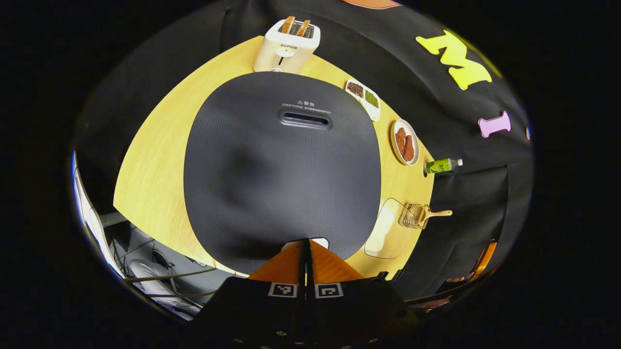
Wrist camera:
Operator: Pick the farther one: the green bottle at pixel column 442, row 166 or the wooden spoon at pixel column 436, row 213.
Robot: the green bottle
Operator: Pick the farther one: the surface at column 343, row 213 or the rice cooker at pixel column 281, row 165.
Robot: the surface at column 343, row 213
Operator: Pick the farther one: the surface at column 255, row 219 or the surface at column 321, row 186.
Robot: the surface at column 321, row 186
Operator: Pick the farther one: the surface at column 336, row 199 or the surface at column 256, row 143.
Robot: the surface at column 336, row 199
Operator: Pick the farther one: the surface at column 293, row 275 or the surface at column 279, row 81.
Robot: the surface at column 279, row 81
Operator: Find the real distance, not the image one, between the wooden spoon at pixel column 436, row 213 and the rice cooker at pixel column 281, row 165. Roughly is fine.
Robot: 563 mm
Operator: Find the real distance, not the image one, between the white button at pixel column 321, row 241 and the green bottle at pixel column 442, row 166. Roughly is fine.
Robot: 682 mm
